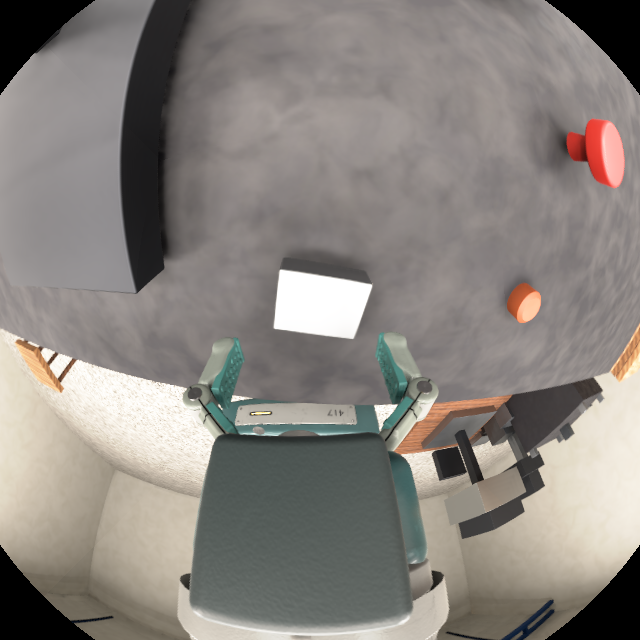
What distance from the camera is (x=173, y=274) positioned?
0.163 m

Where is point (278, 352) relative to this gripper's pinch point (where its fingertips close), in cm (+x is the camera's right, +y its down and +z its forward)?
(-3.3, 1.7, 9.4)

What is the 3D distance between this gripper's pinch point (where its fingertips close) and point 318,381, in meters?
0.130

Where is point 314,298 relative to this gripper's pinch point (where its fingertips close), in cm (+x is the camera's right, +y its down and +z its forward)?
(0.2, -2.7, 3.5)

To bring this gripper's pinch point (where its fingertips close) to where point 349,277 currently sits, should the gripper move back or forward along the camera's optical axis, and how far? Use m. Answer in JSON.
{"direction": "forward", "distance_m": 0.032}

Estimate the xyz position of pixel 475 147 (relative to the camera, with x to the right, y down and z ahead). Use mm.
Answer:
(112, -124, 111)

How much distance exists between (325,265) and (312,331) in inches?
1.89

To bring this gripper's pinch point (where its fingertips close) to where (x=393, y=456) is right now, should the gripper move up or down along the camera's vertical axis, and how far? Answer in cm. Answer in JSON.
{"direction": "down", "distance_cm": 2.2}

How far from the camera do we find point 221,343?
108 mm

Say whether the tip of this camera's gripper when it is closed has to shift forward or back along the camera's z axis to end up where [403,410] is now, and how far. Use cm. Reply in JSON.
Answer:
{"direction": "back", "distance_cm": 4.2}

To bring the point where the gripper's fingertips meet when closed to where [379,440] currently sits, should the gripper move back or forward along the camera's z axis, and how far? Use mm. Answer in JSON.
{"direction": "back", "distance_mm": 83}

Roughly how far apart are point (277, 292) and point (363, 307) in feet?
0.193

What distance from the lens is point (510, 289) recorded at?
0.181 meters

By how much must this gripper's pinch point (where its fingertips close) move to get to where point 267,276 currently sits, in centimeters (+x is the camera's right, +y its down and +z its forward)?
(-3.3, -4.5, 5.0)

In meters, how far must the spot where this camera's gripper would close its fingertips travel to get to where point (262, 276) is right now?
0.077

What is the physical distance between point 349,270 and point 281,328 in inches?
2.50

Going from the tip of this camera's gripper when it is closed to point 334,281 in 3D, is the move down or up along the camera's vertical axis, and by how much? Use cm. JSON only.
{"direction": "up", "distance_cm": 3.8}

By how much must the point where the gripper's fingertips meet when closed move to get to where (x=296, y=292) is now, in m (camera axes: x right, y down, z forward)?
(-0.010, -0.031, 0.032)

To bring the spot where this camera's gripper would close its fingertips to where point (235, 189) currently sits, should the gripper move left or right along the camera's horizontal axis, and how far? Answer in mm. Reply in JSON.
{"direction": "left", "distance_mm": 50}

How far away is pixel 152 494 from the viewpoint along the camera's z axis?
4090 mm
